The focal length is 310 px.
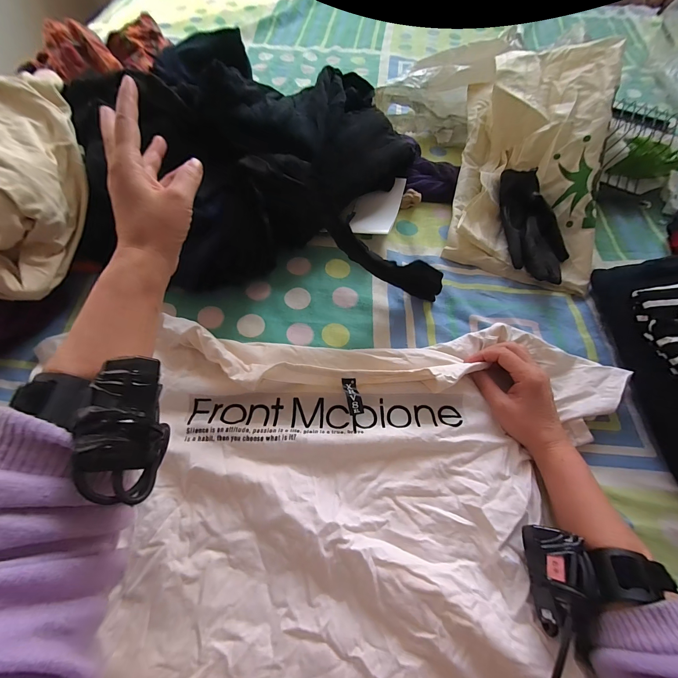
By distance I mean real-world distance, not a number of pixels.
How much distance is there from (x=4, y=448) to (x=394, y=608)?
316mm

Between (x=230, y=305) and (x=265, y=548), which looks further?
(x=230, y=305)

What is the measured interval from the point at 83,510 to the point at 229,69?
0.480 m

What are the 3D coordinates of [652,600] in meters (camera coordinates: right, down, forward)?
(0.238, 0.198, 0.238)

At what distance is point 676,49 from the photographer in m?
0.751

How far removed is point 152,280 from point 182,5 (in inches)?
43.61

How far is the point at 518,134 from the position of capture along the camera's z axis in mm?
521

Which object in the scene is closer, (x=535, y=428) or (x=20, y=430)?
(x=20, y=430)

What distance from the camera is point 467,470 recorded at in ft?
1.117

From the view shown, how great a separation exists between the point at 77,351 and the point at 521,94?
2.279 feet

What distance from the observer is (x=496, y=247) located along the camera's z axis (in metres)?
0.468

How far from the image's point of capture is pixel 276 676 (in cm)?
26.3

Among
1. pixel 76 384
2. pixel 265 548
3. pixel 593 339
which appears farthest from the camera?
pixel 593 339

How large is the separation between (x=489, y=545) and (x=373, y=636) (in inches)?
5.28

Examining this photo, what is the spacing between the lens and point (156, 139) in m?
0.328

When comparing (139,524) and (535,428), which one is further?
(535,428)

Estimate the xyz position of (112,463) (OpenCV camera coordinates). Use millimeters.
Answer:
(-137, 75, 190)

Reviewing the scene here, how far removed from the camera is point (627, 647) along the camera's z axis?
23.4 centimetres

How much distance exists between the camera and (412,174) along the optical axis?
523 mm

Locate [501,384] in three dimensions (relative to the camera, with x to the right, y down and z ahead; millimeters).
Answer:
(196, 55, 379)

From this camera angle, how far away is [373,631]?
0.917 feet

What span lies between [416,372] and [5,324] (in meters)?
0.480

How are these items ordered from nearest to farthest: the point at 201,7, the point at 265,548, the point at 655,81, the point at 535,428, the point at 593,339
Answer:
the point at 265,548 < the point at 535,428 < the point at 593,339 < the point at 655,81 < the point at 201,7
